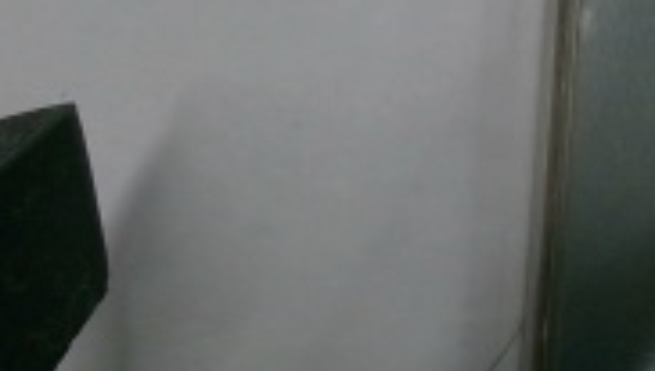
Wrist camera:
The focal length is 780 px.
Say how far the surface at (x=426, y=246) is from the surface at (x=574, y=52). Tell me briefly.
3.3 cm or so.

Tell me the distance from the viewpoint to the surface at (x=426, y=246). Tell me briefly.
Estimated at 10.3 cm.

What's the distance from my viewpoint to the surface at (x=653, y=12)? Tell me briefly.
It's roughly 10.1 cm from the lens.

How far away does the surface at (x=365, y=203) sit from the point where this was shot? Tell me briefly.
Roughly 10.4 cm from the viewpoint.

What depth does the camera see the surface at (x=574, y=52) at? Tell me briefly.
Roughly 10.2 cm.

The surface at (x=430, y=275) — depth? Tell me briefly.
It's about 10.2 cm away.

